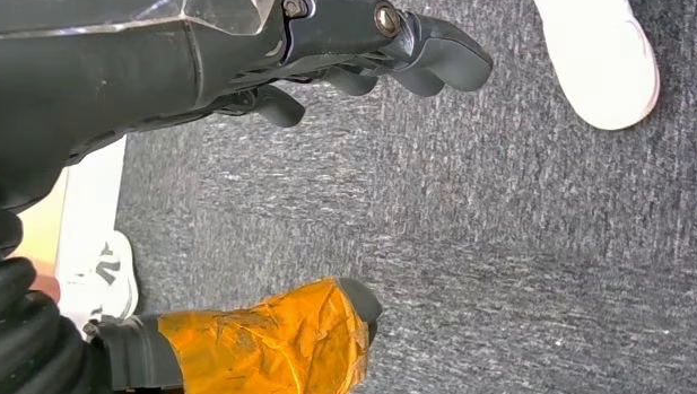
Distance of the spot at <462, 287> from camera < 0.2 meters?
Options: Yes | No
No
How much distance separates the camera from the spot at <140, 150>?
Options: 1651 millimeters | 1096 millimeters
1096 millimeters
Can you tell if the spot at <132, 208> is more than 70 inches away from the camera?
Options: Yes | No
No
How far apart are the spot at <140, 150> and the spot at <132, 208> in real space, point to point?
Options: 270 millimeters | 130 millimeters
130 millimeters
